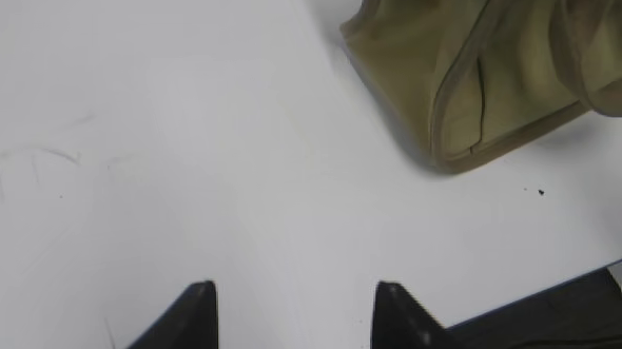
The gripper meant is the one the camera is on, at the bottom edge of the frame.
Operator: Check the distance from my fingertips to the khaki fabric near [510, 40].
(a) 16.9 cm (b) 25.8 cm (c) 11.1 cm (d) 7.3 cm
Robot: (b) 25.8 cm
